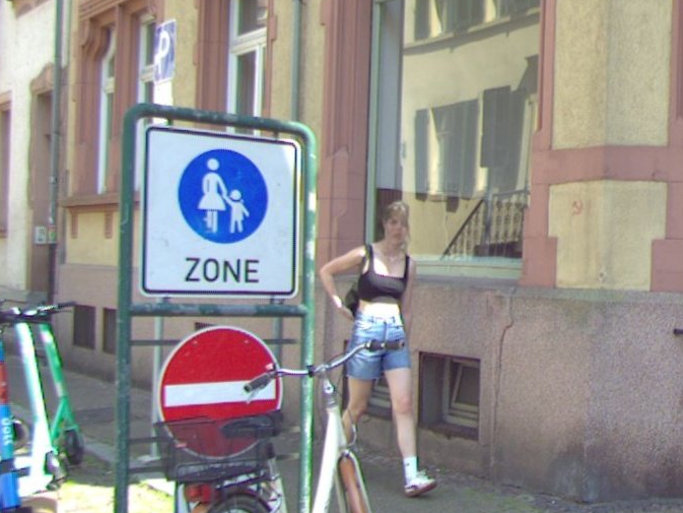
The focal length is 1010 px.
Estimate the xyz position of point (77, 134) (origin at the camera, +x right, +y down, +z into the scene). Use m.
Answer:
(-3.24, -1.50, 13.91)

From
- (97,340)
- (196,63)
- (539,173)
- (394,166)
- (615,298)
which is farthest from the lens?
(97,340)

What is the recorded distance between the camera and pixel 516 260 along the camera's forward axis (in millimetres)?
6753

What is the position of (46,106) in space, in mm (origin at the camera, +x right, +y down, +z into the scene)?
(-4045, -2051, 15558)

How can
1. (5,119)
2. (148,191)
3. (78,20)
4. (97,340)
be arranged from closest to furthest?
(148,191) → (97,340) → (78,20) → (5,119)

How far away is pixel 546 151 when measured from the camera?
20.2ft

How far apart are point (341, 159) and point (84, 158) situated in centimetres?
636

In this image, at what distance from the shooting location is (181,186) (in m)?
4.82

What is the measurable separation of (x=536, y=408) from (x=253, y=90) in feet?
17.9

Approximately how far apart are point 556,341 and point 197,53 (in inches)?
238

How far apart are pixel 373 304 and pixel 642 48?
225 centimetres

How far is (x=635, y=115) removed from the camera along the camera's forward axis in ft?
18.7

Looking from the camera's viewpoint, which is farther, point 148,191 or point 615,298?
point 615,298

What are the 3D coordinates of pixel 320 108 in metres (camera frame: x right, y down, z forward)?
(-0.14, -1.18, 8.62)

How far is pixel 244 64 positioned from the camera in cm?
1081

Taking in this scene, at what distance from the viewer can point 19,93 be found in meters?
16.2

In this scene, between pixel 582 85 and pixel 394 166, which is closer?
pixel 582 85

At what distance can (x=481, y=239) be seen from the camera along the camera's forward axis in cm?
939

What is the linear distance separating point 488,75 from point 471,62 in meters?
0.23

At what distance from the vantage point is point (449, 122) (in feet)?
30.0

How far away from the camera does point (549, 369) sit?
232 inches

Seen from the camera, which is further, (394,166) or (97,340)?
(97,340)

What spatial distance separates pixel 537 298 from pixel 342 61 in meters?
3.18
